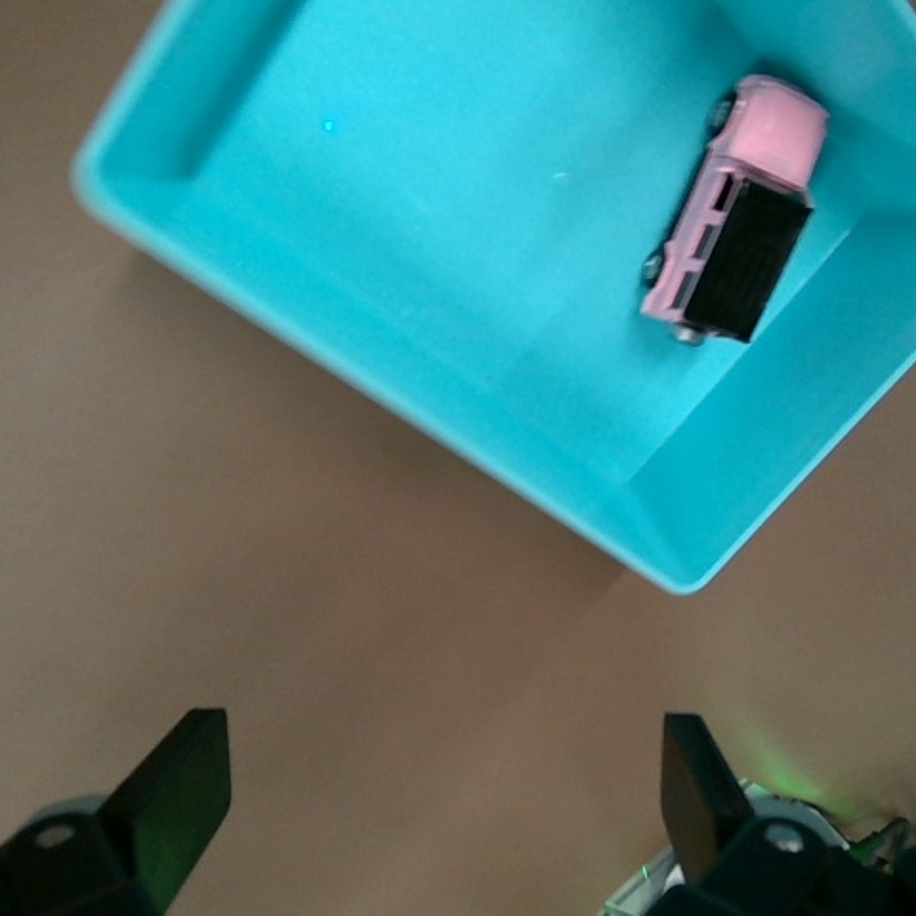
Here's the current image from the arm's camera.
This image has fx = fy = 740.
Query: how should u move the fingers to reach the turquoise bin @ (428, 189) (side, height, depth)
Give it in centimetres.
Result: left by 2.3, up by 16.8, forward by 21.8
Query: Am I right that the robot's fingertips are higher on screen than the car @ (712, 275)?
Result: no
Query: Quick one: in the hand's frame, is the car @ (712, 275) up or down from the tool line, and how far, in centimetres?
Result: up by 12.6
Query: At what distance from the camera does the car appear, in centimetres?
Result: 35.8
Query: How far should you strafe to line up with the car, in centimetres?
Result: right by 11.5
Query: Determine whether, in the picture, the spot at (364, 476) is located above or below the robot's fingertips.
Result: above
